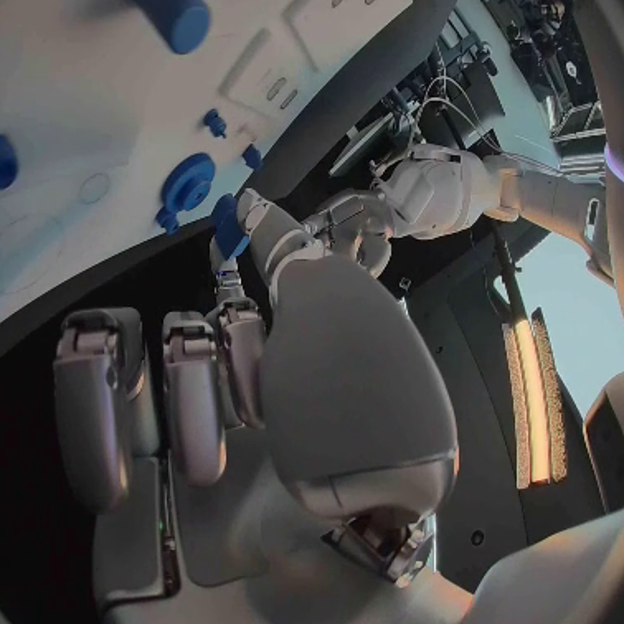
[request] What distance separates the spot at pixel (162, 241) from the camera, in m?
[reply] 0.258
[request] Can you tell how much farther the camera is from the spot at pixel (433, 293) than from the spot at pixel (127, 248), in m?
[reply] 2.550
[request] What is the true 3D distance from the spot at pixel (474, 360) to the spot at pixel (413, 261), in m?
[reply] 1.532
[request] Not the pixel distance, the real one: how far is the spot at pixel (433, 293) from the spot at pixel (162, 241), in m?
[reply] 3.065
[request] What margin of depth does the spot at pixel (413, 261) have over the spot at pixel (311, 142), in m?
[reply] 2.488
